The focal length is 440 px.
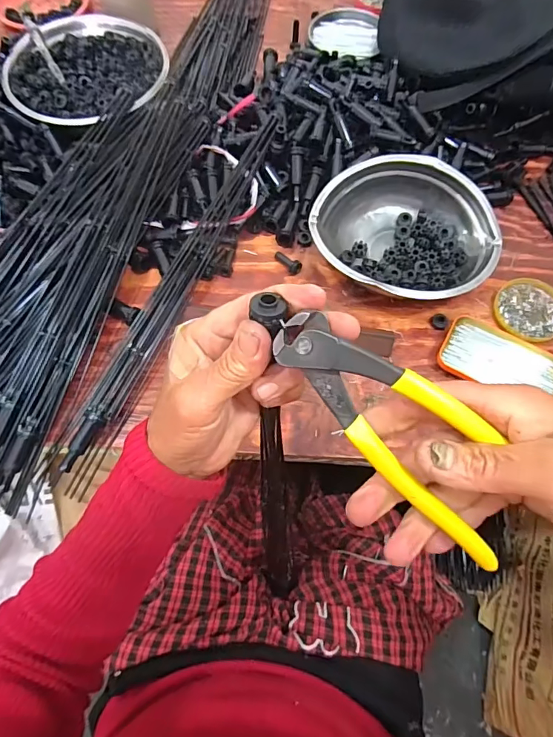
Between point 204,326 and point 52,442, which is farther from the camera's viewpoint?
point 52,442

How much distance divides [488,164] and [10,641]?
2.461ft

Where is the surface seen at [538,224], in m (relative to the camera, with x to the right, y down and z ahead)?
(0.361, -0.199, 0.601)

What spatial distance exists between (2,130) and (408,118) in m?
0.565

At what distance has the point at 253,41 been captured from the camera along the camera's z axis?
75.2cm

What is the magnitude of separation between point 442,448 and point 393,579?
0.451 metres

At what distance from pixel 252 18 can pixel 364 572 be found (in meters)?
0.933

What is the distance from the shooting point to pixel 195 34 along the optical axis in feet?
2.467

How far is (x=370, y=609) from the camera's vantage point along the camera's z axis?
0.550 meters

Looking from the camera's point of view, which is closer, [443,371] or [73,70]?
[443,371]

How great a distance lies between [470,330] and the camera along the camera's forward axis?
526mm

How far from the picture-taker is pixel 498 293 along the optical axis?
54.4cm

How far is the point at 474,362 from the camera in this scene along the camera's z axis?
51.1 centimetres

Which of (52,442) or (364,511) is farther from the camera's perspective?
(52,442)

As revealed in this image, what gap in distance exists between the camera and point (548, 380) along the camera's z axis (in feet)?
1.620

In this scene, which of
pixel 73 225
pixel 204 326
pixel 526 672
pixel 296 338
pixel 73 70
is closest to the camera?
pixel 296 338

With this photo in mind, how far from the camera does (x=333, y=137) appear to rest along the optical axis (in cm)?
59.8

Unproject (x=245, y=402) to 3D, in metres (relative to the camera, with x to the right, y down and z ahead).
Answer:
(-0.020, 0.022, 0.280)

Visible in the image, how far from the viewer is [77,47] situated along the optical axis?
0.685m

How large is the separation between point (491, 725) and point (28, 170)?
56.56 inches

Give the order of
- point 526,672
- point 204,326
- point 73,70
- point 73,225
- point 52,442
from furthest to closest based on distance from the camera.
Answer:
point 526,672 → point 73,70 → point 73,225 → point 52,442 → point 204,326

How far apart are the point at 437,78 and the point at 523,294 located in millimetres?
331

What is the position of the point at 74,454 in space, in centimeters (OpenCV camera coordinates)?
(-21.1, 9.0, 45.5)
